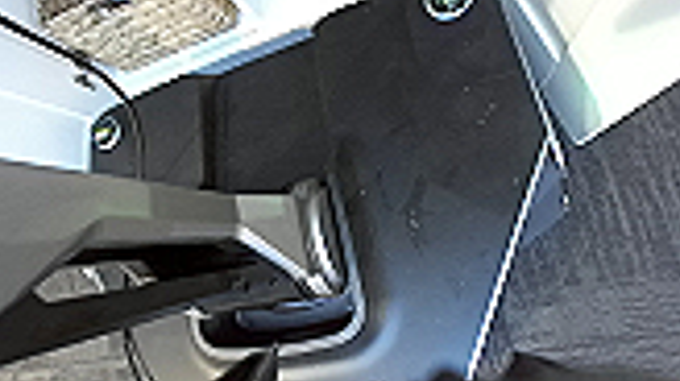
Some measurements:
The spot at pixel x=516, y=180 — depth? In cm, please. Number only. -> 37.2
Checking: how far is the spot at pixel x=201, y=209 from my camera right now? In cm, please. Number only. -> 22.7
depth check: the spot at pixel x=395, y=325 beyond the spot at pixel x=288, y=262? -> yes
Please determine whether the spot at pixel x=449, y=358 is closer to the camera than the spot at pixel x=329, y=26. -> yes
